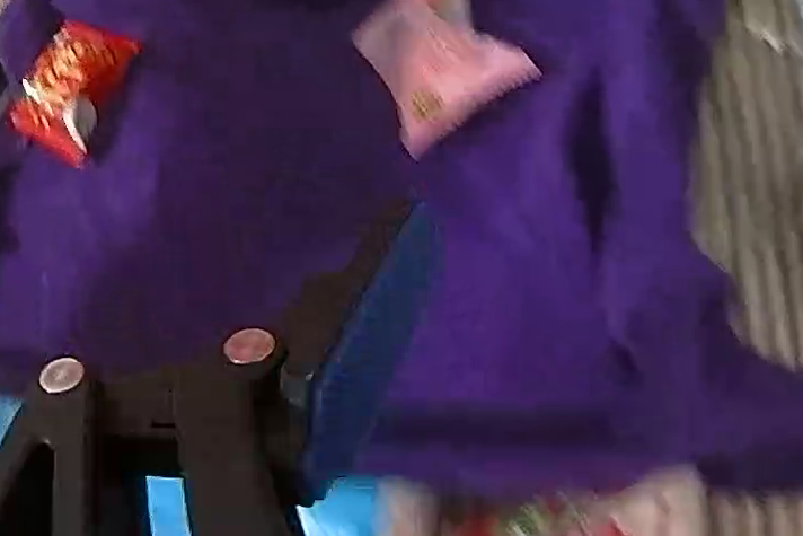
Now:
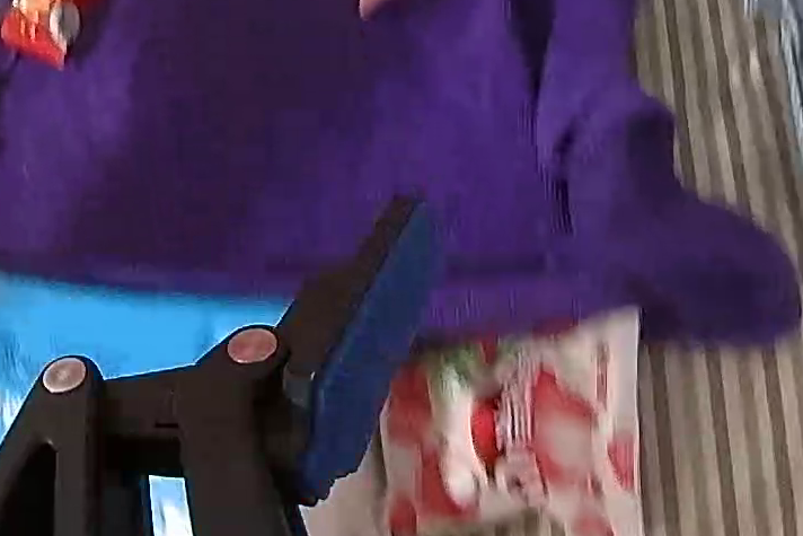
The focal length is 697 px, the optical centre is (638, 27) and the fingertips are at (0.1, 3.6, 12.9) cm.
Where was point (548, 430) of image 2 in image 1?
out of view
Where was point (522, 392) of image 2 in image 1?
out of view
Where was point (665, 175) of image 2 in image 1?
[721, 327]
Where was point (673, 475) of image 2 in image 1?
out of view
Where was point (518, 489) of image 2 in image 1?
out of view
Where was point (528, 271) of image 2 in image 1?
[588, 422]
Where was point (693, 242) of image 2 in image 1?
[746, 392]
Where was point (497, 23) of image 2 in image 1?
[553, 174]
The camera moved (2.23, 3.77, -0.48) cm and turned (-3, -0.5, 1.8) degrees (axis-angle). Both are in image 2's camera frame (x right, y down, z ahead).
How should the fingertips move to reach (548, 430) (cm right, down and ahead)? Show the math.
In image 1: out of view, so can't triangulate
Depth by eye ≈ 15.1 cm
Right of the camera ≈ -2.2 cm
Down from the camera ≈ 10.0 cm
Offset = (right, down, depth) - fingertips = (-2.2, 10.0, 15.1) - (0.1, 3.6, 12.9) = (-2.3, 6.4, 2.2) cm
Between the fingers? no
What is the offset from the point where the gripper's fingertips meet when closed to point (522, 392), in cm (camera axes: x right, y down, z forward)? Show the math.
In image 1: out of view, so can't triangulate
Depth by eye ≈ 15.5 cm
Right of the camera ≈ -2.9 cm
Down from the camera ≈ 9.1 cm
Offset = (right, down, depth) - fingertips = (-2.9, 9.1, 15.5) - (0.1, 3.6, 12.9) = (-3.0, 5.5, 2.6) cm
Between the fingers? no
